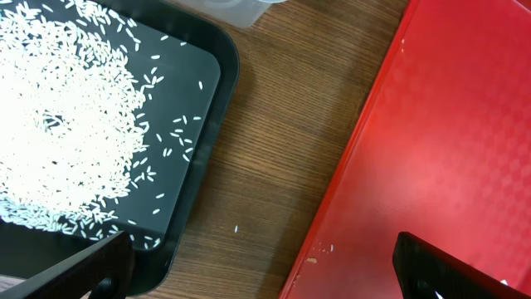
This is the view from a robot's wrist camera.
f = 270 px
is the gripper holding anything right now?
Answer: no, its fingers are apart with nothing between them.
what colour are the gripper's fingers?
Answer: they're black.
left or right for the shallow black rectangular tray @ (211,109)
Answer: Looks like left.
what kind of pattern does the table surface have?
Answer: it has a streaky wood grain pattern.
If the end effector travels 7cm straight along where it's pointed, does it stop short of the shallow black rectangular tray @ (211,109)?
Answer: Yep
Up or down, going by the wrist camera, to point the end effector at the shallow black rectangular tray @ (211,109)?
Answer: The gripper should go up.
